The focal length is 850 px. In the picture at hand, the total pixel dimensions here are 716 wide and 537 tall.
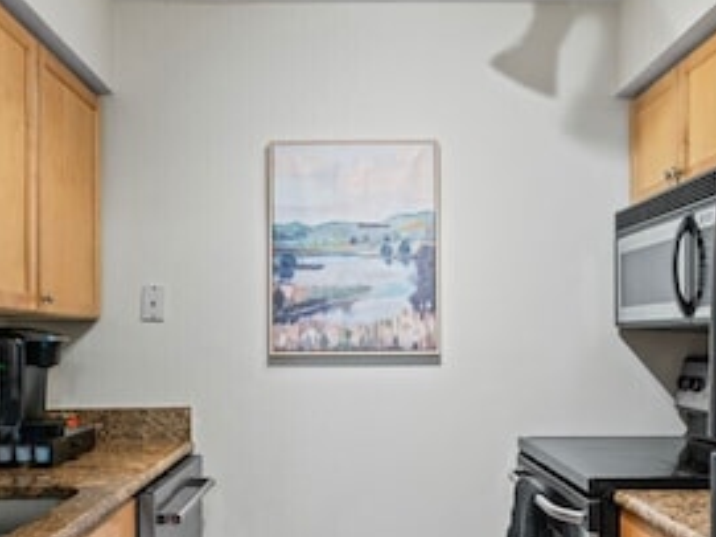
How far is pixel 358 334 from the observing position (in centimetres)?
290

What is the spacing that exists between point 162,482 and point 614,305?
64.0 inches

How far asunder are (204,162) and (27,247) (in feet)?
2.74

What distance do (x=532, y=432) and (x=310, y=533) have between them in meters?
0.85

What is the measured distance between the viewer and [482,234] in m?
2.95

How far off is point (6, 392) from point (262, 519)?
0.98 metres

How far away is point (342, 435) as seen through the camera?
2896mm

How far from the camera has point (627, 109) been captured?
302cm

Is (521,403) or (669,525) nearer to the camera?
(669,525)

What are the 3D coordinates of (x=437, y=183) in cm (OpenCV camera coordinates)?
(27, -28, 296)

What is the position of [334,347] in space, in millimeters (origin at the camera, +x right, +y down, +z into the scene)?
(-81, 279, 2899)

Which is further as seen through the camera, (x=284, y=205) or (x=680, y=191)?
(x=284, y=205)

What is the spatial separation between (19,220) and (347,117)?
120 centimetres

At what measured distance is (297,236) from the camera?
9.64 ft

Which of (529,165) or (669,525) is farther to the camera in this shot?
(529,165)

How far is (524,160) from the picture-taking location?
2992mm

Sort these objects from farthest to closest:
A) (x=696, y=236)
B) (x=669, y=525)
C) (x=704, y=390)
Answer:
(x=704, y=390)
(x=696, y=236)
(x=669, y=525)

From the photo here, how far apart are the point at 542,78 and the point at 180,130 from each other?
49.8 inches

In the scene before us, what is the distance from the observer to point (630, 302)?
2744mm

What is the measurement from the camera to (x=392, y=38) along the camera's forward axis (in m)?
3.02

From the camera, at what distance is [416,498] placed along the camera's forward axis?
2.88m

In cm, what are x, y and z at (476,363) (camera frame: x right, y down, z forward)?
(41, 34, 291)

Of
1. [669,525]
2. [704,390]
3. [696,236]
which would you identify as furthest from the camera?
[704,390]
